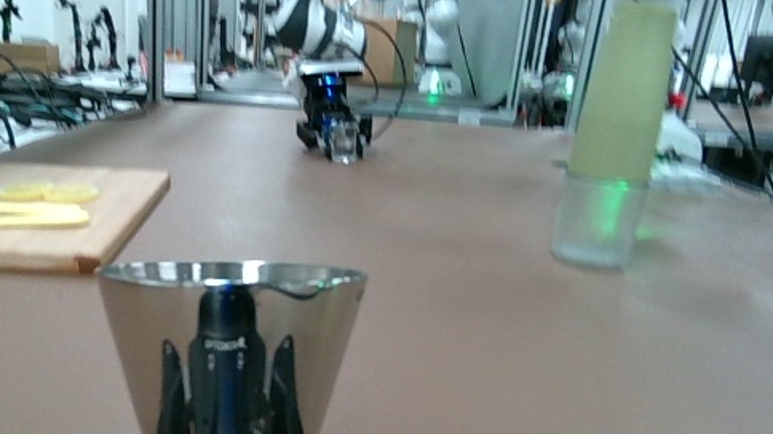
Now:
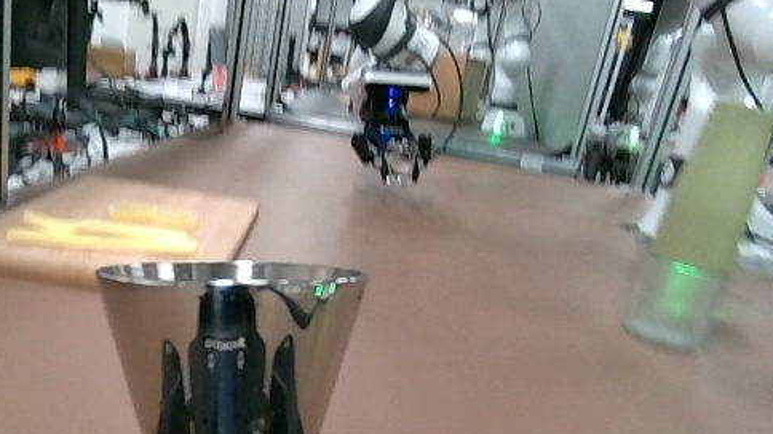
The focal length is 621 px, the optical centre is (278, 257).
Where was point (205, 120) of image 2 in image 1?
[131, 105]
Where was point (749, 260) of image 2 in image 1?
[677, 182]
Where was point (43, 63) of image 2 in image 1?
out of view
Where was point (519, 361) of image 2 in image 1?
[439, 296]
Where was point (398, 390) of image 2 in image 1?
hidden
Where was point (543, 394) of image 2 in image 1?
[462, 326]
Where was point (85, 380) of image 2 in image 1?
out of view
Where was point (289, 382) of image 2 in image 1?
on the gripper
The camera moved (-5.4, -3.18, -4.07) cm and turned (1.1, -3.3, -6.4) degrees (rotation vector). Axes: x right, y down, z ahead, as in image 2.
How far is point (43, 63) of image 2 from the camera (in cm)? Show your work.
Same point in image 1: out of view, so can't triangulate
Depth by eye ≈ 131.9 cm
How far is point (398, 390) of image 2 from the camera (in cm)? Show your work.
Same point in image 1: hidden, so can't triangulate
Depth by eye ≈ 44.6 cm
